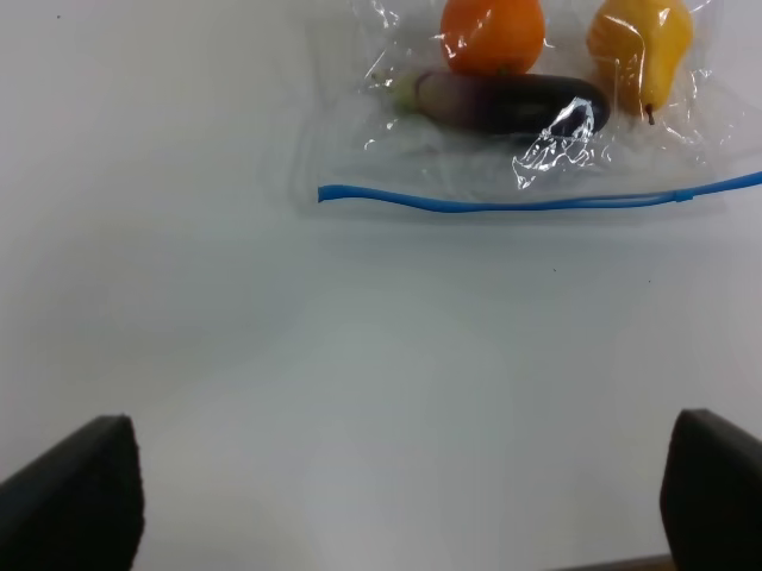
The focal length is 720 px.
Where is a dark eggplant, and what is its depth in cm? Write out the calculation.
Location: (554, 106)
Endpoints: (396, 100), (610, 108)
Size in the image = sqrt((610 - 396)**2 + (108 - 100)**2) = 214 px
Actual size ~ 16.1 cm
Distance = focal length * actual size / size in the image = 720 * 16.1 / 214 = 54.2 cm
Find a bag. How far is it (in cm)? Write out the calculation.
Location: (593, 157)
Endpoints: (326, 105), (748, 105)
Size in the image = 748 - 326 = 422 px
Actual size ~ 33.9 cm
Distance = focal length * actual size / size in the image = 720 * 33.9 / 422 = 57.8 cm
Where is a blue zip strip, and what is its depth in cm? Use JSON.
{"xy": [331, 190], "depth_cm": 51.8}
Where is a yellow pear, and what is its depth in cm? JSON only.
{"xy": [638, 38], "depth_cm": 53.4}
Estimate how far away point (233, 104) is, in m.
0.584
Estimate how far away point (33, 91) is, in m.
0.589
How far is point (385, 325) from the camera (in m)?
0.457
